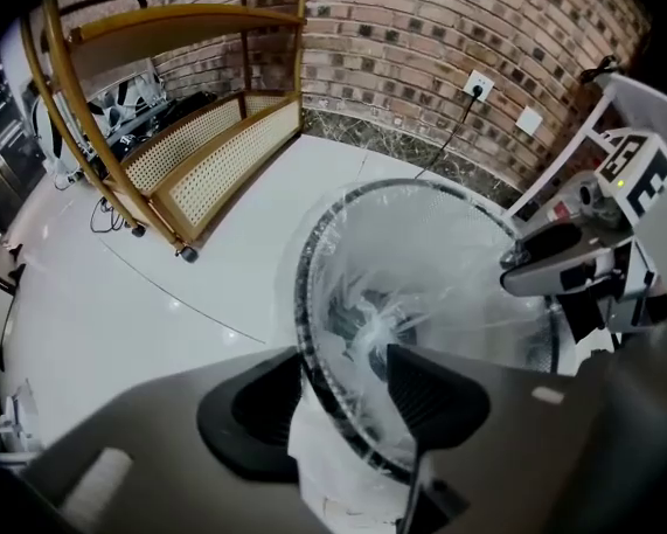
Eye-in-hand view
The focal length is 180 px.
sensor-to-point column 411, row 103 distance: 0.456 meters
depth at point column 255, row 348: 0.296 meters
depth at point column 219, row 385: 0.047 meters
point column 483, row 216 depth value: 0.148 meters
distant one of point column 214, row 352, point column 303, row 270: Point column 214, row 352
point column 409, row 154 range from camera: 0.616 meters
